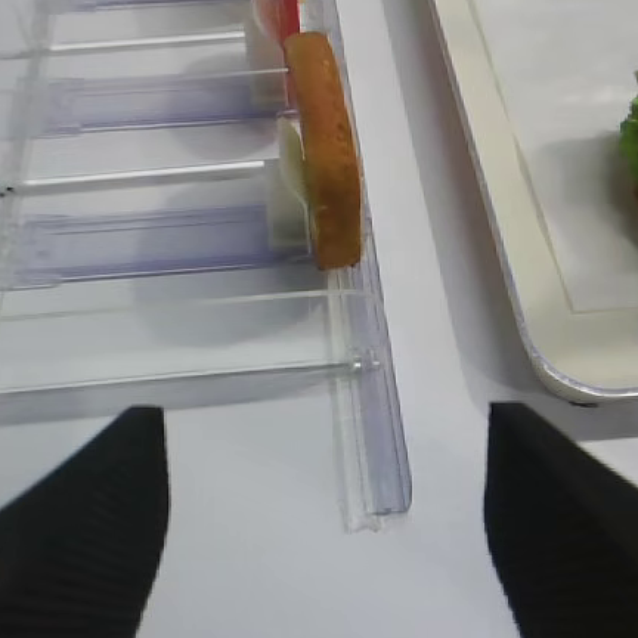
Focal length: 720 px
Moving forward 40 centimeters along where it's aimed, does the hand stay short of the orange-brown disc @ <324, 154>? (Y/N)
N.
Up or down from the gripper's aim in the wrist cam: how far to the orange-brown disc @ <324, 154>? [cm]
up 1.7
